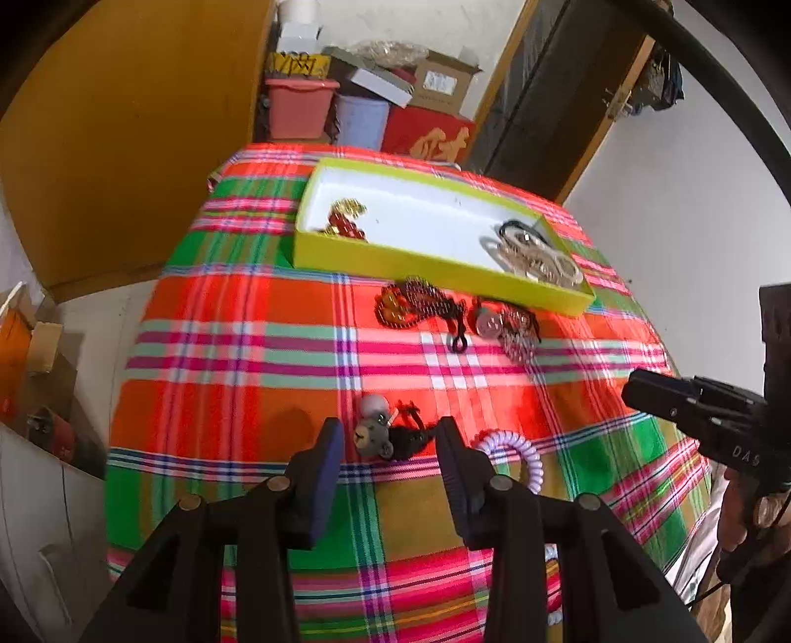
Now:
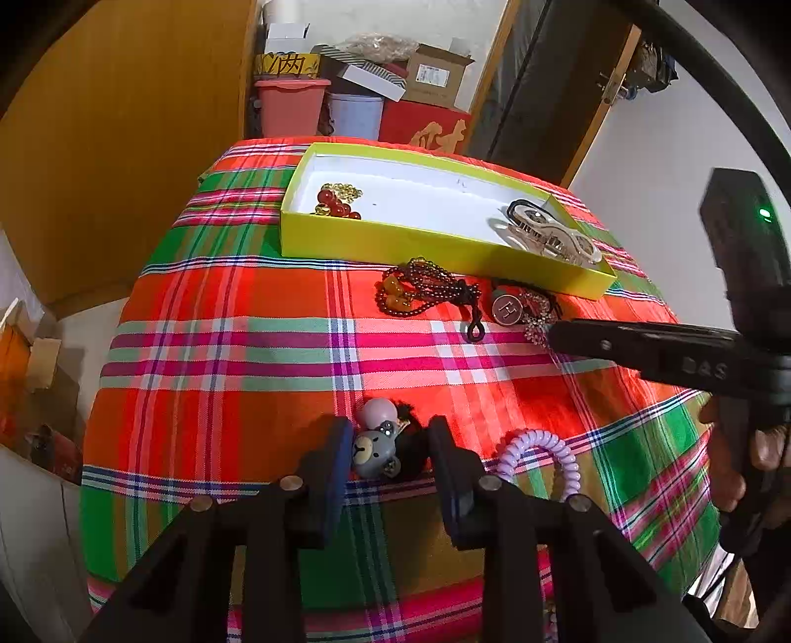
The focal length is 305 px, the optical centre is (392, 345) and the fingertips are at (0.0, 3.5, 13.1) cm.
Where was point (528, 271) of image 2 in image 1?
[512, 291]
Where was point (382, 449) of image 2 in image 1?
[378, 436]
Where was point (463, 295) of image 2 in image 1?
[451, 311]
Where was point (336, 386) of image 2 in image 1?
[340, 386]
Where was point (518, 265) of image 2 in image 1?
[503, 285]
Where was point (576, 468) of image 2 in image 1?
[540, 465]
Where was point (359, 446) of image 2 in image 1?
[359, 434]
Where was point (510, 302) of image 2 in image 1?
[492, 319]
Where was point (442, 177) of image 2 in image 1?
[441, 195]
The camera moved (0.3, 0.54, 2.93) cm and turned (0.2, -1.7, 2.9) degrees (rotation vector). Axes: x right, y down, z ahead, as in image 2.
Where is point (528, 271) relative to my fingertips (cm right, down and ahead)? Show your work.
Same point in image 1: (512, 291)
Lens distortion: too large to triangulate
Estimated depth ≈ 20.8 cm
Right of the camera ≈ 10.2 cm
Down from the camera ≈ -5.5 cm
Offset = (right, down, depth) - fingertips = (10.2, -5.5, 20.8) - (0.0, 3.5, 13.1) = (10.2, -9.0, 7.7) cm
Between the fingers? no
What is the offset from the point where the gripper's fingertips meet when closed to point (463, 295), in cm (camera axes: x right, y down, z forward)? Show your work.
Same point in image 1: (451, 311)
Lens distortion: small
With the camera's turn undone = (451, 311) rotated by (-0.2, 1.7, -2.9) degrees = (459, 309)
Parallax in y = 309 - 295 = 14 px
Pixels from centre = 309 - 345 = -36 px
Depth = (focal length * move down - pixels from centre * move ahead) / parallax = (305 * 0.54 - (-36) * 2.93) / 14 = (164.7 - (-105.48)) / 14 = 270.18 / 14 = 19.3 cm
Right of the camera = (x - centre x) * depth / focal length = (463 - 392) * 19.3 / 305 = 4.5 cm
Down from the camera = (y - centre y) * depth / focal length = (295 - 345) * 19.3 / 305 = -3.2 cm
Offset = (right, down, depth) - fingertips = (4.5, -3.2, 19.3) - (0.0, 3.5, 13.1) = (4.5, -6.7, 6.2) cm
Between the fingers? no
